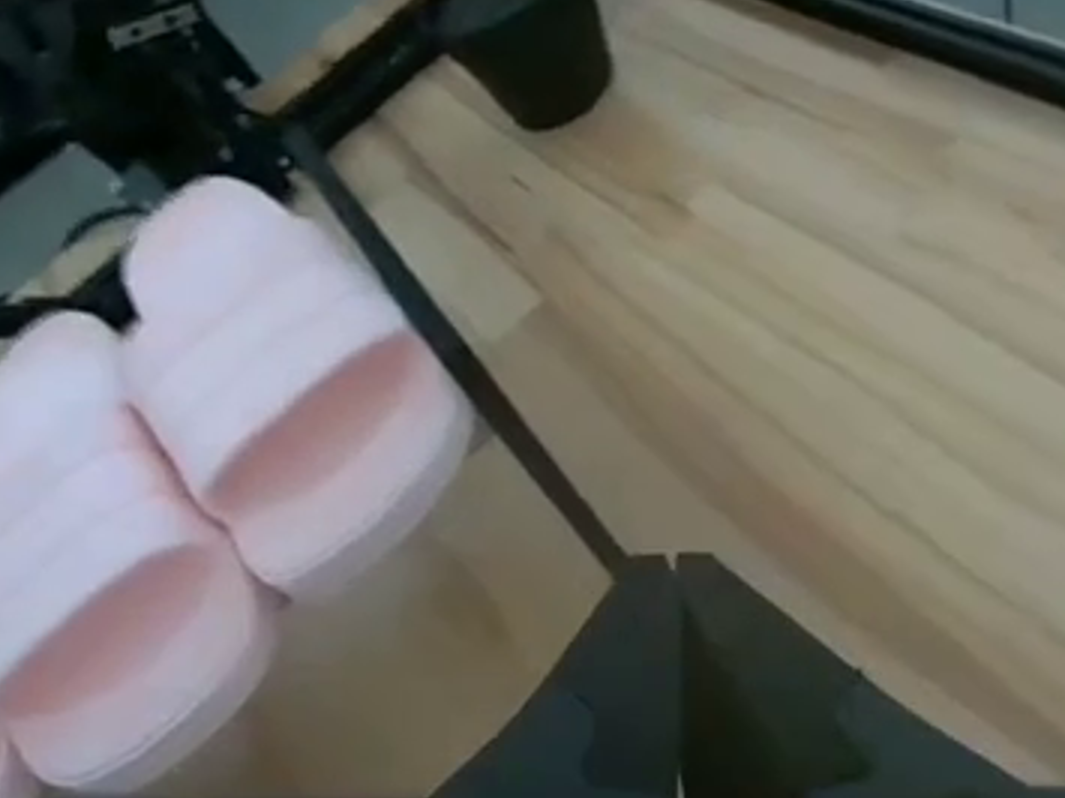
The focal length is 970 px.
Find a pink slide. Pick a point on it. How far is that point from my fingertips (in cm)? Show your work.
Where the fingertips would meet: at (676, 584), depth ≈ 10.9 cm
Pink slide: at (298, 397), depth ≈ 31.6 cm
Ahead = object depth - fingertip depth = 31.6 - 10.9 = 20.7 cm
Right of the fingertips ≈ -10.3 cm
Down from the fingertips ≈ -2.6 cm
Straight-line distance = sqrt(ahead^2 + right^2 + down^2) = sqrt(20.7^2 + (-10.3)^2 + (-2.6)^2) = 23.3 cm
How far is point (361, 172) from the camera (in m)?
0.74
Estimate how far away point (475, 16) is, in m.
0.61
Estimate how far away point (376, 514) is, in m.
0.30
